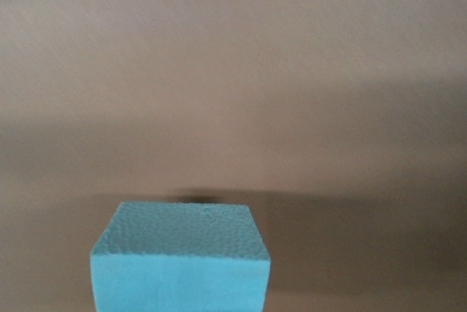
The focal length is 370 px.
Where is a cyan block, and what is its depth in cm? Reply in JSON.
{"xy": [179, 270], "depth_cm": 11.8}
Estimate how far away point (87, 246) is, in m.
0.227
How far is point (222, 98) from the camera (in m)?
0.189
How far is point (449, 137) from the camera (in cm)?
18.6
